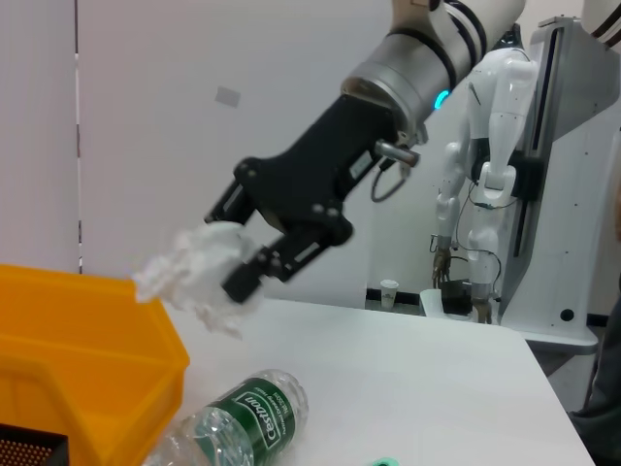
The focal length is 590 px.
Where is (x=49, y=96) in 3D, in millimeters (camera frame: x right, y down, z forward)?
(-304, -165, 711)

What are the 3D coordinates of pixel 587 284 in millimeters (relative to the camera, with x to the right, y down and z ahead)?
(899, 160, 1895)

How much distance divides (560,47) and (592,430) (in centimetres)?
109.1

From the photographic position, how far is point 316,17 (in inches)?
28.50

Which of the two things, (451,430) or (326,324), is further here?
(326,324)

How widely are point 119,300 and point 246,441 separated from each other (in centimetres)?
15.3

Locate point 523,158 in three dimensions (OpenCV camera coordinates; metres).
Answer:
(0.680, -0.236, 1.845)

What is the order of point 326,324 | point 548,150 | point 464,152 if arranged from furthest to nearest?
1. point 464,152
2. point 548,150
3. point 326,324

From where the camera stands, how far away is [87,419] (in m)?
0.484

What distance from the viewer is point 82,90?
2.514 feet

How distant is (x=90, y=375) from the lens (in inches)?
18.98

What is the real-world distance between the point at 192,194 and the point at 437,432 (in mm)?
439

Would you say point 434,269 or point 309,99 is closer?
point 309,99

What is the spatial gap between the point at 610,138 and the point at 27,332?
1.774m

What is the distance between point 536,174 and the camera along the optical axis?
1.859 meters

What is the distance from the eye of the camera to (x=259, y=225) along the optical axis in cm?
78.8

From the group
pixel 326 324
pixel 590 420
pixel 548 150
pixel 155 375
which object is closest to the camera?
pixel 155 375

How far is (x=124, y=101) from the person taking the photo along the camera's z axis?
2.510ft

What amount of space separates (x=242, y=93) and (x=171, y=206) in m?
0.177

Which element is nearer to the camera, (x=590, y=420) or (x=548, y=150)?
(x=590, y=420)

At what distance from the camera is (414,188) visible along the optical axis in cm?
257.2

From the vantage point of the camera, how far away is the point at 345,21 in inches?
28.43

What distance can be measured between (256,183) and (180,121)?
412 mm
